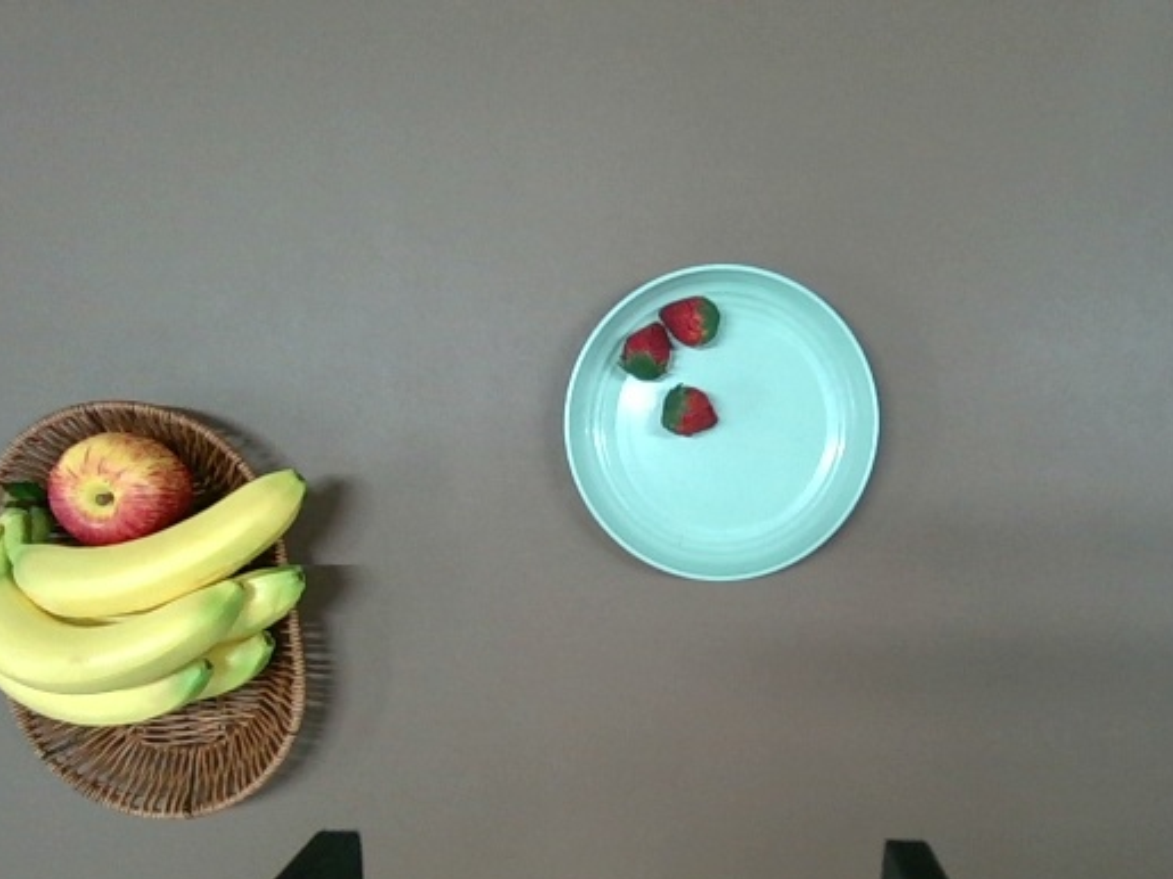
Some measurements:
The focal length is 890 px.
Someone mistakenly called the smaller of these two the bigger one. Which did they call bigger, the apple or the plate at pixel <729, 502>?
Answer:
the apple
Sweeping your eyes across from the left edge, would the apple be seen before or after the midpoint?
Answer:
before
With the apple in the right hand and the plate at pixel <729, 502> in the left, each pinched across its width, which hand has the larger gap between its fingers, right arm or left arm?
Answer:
left arm
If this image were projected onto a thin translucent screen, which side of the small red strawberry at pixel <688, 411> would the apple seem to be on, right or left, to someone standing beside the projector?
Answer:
left
